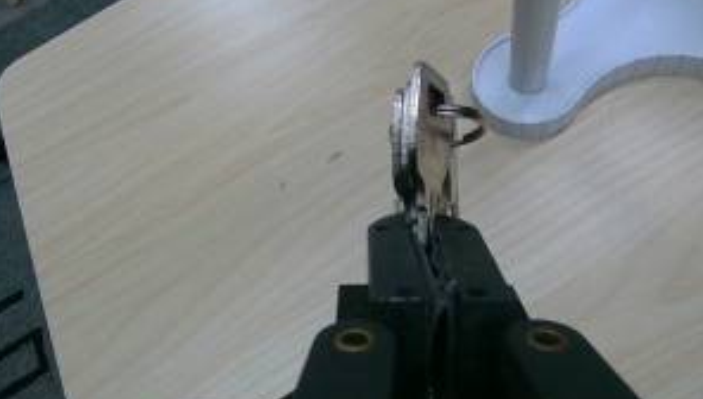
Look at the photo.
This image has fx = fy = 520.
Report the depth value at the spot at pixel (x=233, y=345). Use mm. 269 millimeters
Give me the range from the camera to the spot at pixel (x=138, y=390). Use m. 0.272 meters
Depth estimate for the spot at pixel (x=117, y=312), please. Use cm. 29.5 centimeters
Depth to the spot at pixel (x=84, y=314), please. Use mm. 301 millimeters
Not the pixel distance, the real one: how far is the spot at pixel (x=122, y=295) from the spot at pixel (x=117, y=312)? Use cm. 1.0 centimeters
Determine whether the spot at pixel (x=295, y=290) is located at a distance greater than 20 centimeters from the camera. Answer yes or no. yes
